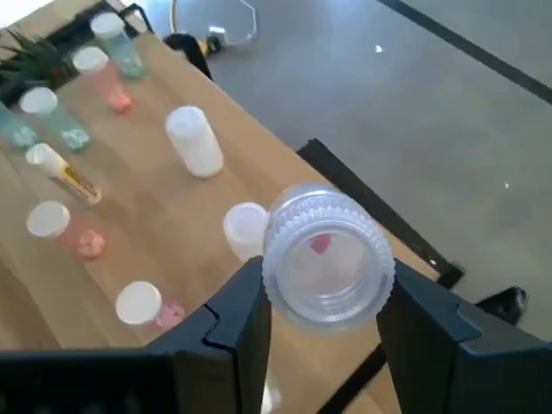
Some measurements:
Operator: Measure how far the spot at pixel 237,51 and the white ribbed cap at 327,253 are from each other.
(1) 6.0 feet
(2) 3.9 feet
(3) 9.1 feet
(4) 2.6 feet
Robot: 1
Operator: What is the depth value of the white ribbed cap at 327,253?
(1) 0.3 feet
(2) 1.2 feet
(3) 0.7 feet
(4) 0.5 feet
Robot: 1
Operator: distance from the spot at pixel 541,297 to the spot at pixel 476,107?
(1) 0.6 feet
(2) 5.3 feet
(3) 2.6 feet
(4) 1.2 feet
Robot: 3
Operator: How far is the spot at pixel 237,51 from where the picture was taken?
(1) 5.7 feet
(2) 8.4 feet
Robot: 1
